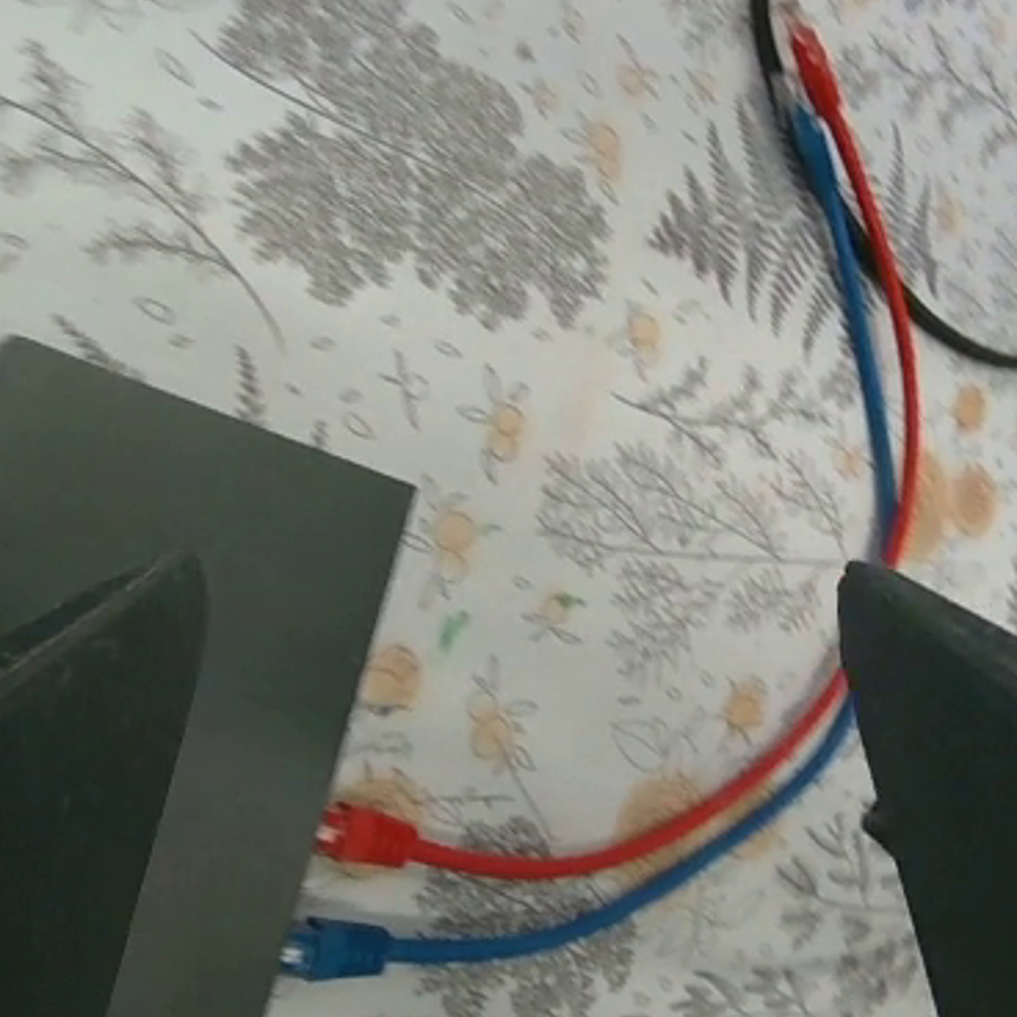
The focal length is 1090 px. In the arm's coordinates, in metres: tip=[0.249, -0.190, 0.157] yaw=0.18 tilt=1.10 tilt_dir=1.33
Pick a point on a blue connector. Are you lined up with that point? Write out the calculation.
Blue connector: at (324, 952)
Spot straight below the gripper: (160, 562)
Gap right in the image ≈ 0.037 m
Gap up in the image ≈ -0.094 m
Image right, in the arm's axes = (cos(yaw), sin(yaw)) = (cos(0.18), sin(0.18)) = (0.984, 0.179)
Image up, in the arm's axes = (-sin(yaw), cos(yaw)) = (-0.179, 0.984)
Move = gap right * image right + gap up * image up = 0.037 * (0.984, 0.179) + (-0.094) * (-0.179, 0.984) = (0.053, -0.086) m
Goal = tip + move = (0.249, -0.190) + (0.053, -0.086) = (0.302, -0.276) m
Distance to move = sqrt(0.053^2 + (-0.086)^2) = 0.101 m
Lined up (within 0.02 m)? 0.101 >= 0.02, so no
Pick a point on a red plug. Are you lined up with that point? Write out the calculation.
Red plug: at (363, 835)
Spot straight below the gripper: (160, 562)
Gap right in the image ≈ 0.047 m
Gap up in the image ≈ -0.068 m
Image right, in the arm's axes = (cos(yaw), sin(yaw)) = (cos(0.18), sin(0.18)) = (0.984, 0.179)
Image up, in the arm's axes = (-sin(yaw), cos(yaw)) = (-0.179, 0.984)
Move = gap right * image right + gap up * image up = 0.047 * (0.984, 0.179) + (-0.068) * (-0.179, 0.984) = (0.058, -0.058) m
Goal = tip + move = (0.249, -0.190) + (0.058, -0.058) = (0.307, -0.248) m
Distance to move = sqrt(0.058^2 + (-0.058)^2) = 0.082 m
Lined up (within 0.02 m)? 0.082 >= 0.02, so no
